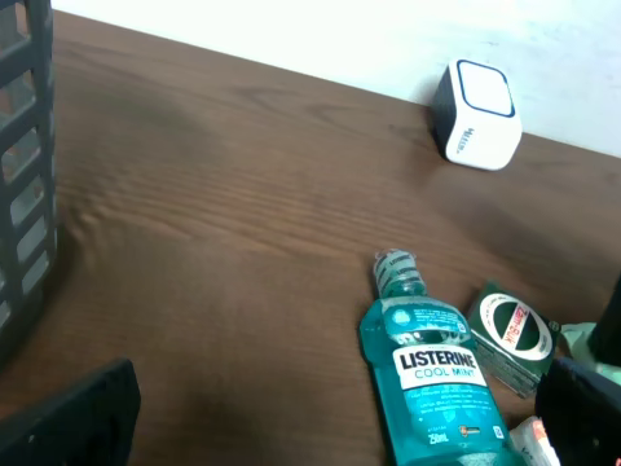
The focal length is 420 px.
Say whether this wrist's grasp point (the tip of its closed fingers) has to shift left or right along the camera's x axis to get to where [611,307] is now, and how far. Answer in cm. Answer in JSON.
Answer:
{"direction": "right", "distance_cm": 16.8}

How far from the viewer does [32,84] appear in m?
0.158

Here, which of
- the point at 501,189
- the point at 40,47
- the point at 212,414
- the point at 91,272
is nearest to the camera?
the point at 40,47

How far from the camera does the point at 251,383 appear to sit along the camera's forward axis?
0.242 m

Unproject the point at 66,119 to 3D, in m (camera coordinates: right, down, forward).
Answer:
(-0.212, -0.099, 0.377)

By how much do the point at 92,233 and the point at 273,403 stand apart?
0.554 feet

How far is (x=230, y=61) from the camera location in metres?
0.548

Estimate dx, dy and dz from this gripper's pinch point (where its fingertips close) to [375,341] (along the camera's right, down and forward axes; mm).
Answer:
(36, 33, 162)

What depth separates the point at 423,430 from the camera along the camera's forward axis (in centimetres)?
21.3

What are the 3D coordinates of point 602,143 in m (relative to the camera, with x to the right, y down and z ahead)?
(0.469, -0.145, 0.642)

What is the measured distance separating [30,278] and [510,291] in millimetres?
344

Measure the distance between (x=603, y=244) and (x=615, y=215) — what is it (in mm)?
89

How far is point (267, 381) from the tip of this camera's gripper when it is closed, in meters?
0.162

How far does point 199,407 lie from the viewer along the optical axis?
226 millimetres

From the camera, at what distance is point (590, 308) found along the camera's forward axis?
364 mm

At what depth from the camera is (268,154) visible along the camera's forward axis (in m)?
0.414

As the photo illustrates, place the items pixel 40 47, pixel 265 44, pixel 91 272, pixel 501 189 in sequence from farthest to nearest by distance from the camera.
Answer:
pixel 265 44 > pixel 501 189 > pixel 91 272 > pixel 40 47

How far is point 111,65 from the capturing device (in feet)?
1.525

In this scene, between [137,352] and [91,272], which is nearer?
[137,352]

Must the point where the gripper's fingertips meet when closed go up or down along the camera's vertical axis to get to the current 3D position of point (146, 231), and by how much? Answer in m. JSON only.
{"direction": "up", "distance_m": 0.035}

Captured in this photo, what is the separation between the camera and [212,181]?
364mm

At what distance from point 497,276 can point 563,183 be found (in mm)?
263

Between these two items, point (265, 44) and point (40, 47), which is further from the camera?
point (265, 44)

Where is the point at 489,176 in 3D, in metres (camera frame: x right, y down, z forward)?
(0.219, -0.069, 0.499)

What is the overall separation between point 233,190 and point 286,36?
11.34 inches

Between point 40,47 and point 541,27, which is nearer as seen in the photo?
point 40,47

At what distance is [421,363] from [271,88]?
393 mm
